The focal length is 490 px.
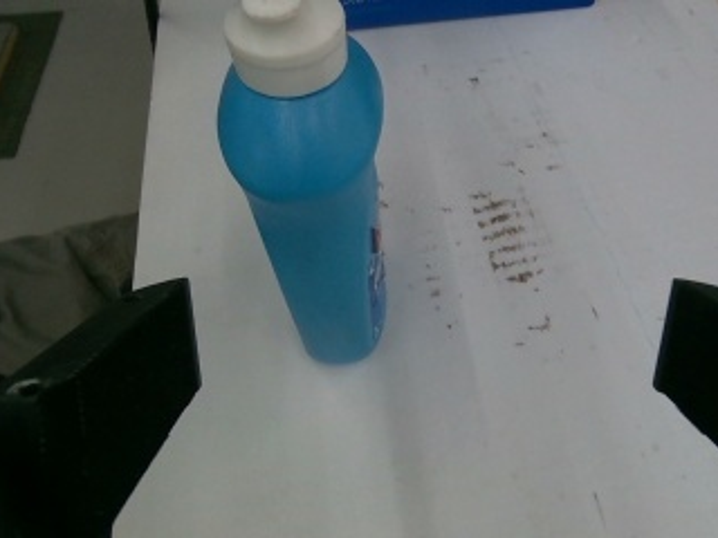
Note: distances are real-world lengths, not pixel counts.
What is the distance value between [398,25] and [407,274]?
247 mm

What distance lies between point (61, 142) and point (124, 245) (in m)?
1.032

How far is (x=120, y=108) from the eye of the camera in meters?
1.325

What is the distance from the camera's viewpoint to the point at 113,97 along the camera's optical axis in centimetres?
134.6

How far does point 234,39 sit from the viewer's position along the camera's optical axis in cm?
12.8

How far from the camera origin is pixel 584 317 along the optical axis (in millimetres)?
283

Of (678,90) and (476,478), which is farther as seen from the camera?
(678,90)

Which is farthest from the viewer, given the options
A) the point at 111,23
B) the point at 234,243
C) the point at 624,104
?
the point at 111,23

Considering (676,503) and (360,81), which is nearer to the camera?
(360,81)

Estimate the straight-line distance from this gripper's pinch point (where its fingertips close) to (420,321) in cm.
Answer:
17.8

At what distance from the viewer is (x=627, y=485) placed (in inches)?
9.34

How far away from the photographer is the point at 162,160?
0.360 meters

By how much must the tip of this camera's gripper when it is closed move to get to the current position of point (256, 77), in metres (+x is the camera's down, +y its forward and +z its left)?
(-0.058, 0.020, 0.041)

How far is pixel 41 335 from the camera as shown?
1.290ft

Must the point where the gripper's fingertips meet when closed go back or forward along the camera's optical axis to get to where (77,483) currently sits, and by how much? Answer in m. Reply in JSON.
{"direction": "back", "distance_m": 0.050}

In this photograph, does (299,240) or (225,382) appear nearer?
(299,240)

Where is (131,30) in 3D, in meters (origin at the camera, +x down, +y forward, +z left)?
(-0.719, 1.487, 0.682)

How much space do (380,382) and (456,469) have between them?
0.060 metres

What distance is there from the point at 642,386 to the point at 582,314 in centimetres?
5.0

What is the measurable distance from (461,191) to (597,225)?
9.2 cm

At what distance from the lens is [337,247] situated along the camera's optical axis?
17.3cm

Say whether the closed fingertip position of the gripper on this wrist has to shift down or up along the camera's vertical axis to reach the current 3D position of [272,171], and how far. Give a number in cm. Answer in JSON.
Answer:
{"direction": "up", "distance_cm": 3.5}

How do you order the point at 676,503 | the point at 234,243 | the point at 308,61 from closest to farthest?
the point at 308,61
the point at 676,503
the point at 234,243

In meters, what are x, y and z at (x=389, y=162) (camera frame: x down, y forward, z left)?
(-0.076, 0.348, -0.022)

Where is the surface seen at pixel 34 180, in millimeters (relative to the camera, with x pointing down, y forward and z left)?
(-217, 1222, 791)

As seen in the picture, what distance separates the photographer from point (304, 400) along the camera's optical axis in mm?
268

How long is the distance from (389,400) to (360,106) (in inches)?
6.72
